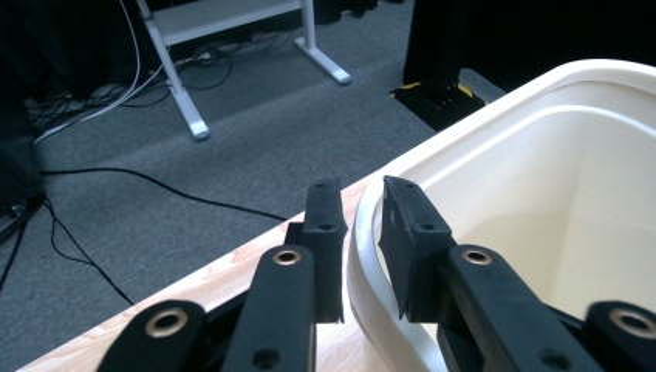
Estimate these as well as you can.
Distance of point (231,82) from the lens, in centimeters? 172.3 cm
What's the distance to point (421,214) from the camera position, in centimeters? 8.3 cm
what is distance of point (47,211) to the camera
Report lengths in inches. 48.7 in
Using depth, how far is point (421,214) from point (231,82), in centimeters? 180.5 cm
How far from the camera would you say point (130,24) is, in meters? 1.502 m
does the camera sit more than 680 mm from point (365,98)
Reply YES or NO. YES
